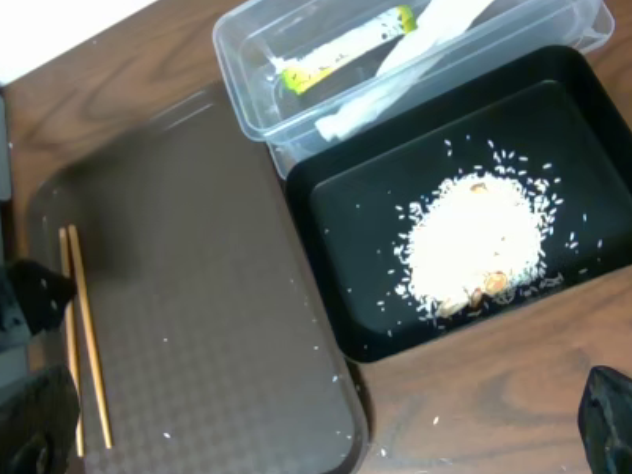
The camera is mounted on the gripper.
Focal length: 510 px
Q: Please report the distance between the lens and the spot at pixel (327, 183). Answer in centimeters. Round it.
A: 49cm
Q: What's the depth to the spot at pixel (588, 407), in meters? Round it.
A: 0.09m
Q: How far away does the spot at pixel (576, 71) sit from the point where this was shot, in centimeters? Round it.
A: 42cm
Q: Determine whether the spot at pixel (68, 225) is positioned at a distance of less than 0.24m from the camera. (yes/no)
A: no
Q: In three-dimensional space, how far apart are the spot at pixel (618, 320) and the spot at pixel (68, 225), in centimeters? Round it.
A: 55cm
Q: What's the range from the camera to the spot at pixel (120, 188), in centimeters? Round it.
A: 57cm
